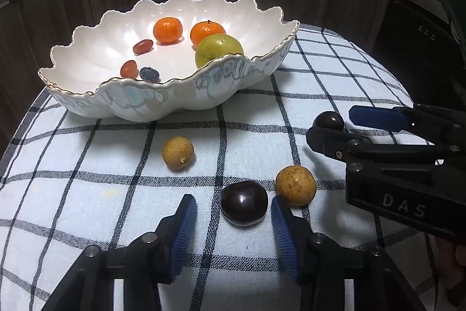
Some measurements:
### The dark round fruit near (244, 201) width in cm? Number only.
2.7

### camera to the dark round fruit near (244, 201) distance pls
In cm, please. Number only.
10.9

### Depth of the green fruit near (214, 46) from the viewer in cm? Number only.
16.8

